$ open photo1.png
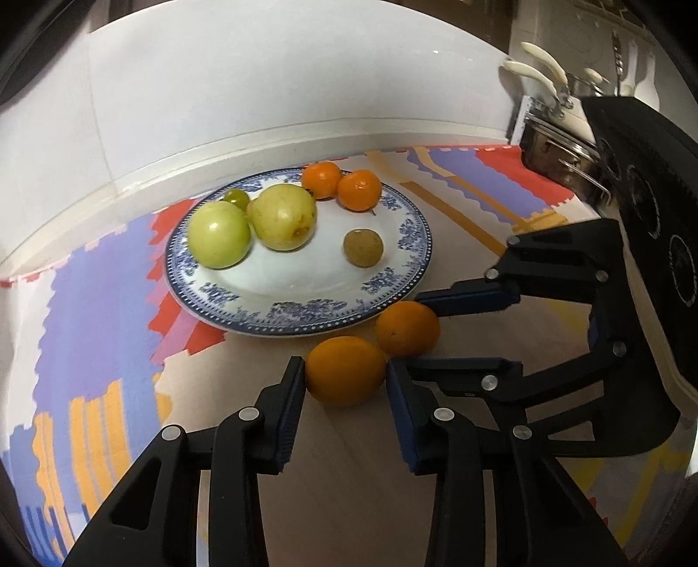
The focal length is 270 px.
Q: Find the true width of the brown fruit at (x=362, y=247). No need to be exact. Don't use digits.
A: Twenty-eight millimetres
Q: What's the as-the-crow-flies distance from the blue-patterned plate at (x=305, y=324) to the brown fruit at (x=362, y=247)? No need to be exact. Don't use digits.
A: Sixty-six millimetres
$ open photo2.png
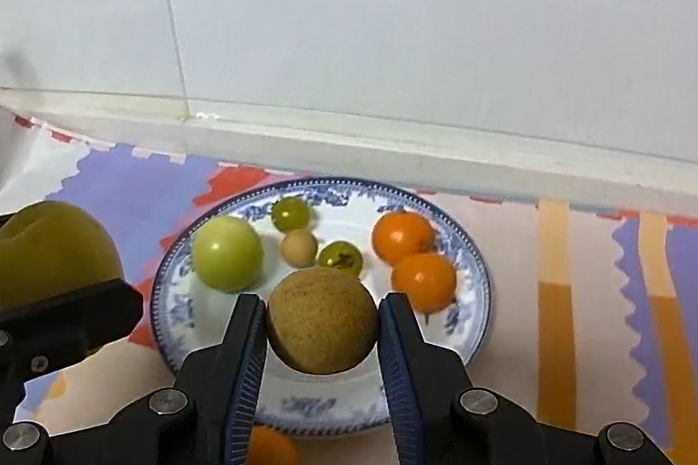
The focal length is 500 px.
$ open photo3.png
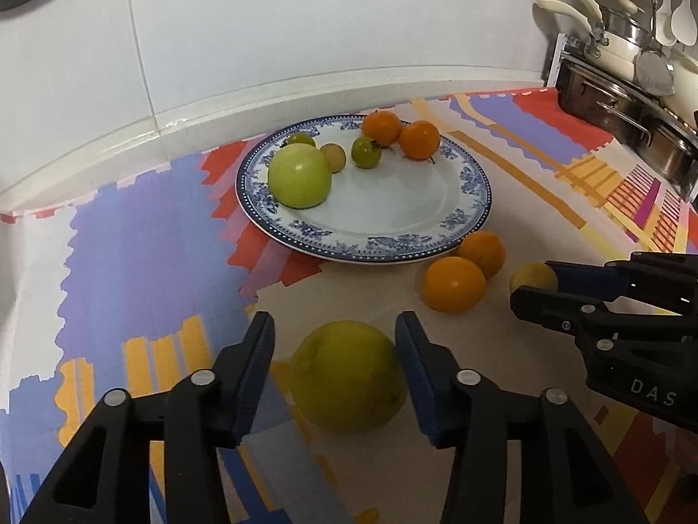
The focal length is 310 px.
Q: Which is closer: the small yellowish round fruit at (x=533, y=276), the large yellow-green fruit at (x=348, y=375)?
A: The large yellow-green fruit
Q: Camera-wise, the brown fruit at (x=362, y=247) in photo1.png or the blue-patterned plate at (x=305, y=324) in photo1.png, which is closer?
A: The blue-patterned plate
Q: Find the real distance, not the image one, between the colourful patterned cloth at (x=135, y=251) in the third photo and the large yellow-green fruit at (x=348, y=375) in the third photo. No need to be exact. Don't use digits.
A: One hundred ninety-seven millimetres
